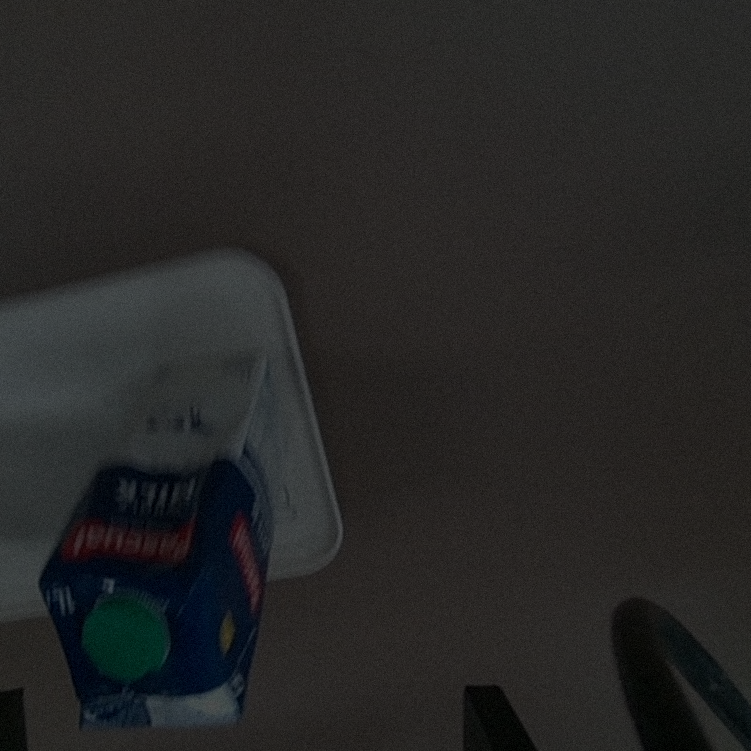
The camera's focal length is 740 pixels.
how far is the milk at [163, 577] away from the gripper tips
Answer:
11.6 cm
